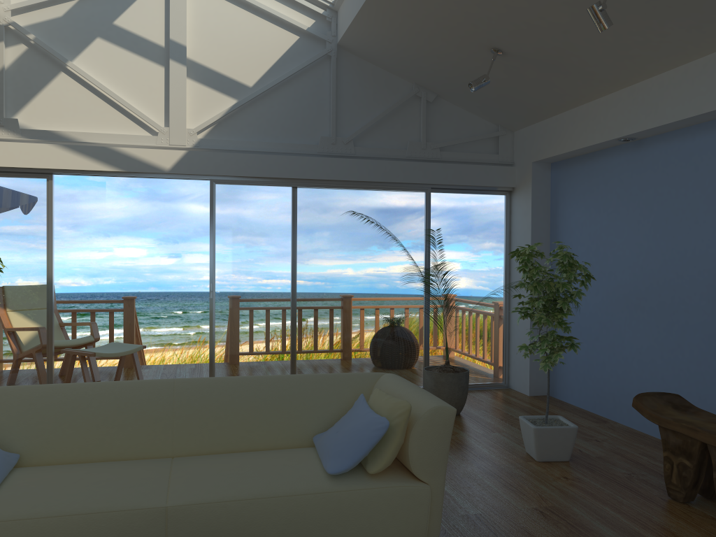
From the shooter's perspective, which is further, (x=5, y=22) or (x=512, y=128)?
(x=512, y=128)

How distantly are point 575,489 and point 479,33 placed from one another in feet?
10.4

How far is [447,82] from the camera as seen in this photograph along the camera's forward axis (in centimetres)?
560

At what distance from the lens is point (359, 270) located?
5797 millimetres

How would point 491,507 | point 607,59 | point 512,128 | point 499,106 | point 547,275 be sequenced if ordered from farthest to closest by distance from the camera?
point 512,128 → point 499,106 → point 607,59 → point 547,275 → point 491,507

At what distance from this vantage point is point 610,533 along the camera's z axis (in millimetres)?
2922

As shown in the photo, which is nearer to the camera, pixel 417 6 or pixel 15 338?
pixel 417 6

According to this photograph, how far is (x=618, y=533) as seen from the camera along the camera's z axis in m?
2.92

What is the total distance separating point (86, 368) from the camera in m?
5.61

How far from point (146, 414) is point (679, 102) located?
373 cm

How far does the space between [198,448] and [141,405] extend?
1.14 feet

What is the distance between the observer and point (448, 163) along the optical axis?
592cm

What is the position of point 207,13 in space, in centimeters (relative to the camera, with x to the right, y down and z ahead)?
(-132, -224, 544)

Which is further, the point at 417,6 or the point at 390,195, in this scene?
the point at 390,195

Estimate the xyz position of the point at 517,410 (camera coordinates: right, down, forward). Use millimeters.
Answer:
(1367, 1211, 5303)

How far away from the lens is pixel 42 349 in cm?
518

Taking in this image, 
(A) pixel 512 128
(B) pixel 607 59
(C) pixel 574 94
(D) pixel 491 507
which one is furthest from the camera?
(A) pixel 512 128

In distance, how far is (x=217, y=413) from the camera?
3070 millimetres

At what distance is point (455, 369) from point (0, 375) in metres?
3.74

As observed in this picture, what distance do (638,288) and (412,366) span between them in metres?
2.17

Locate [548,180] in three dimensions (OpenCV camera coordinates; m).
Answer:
(1.80, -0.83, 5.86)

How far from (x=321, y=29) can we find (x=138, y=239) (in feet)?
23.3

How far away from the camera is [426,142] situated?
5.91m
